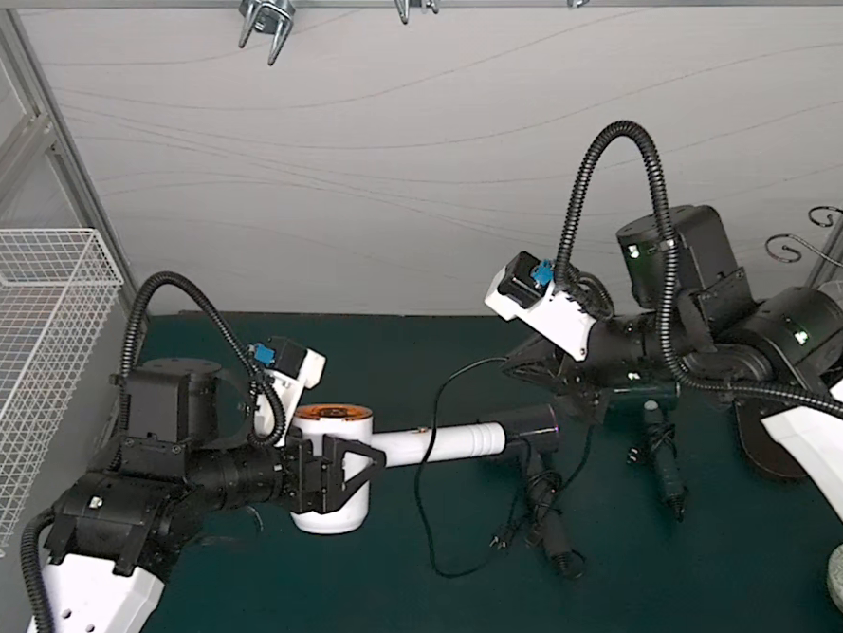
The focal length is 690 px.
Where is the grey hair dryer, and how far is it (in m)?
(542, 480), 0.978 m
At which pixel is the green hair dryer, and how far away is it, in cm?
(676, 482), 99.2 cm
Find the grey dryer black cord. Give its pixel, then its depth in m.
(497, 540), 0.955 m
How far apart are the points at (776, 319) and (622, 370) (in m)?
0.125
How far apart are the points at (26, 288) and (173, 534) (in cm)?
52.1
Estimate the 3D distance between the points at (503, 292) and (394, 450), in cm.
22.0
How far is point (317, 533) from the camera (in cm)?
65.0
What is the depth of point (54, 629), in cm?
42.9
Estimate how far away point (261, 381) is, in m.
0.591
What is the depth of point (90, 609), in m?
0.436
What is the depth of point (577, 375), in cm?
55.9
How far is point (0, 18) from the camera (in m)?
0.846
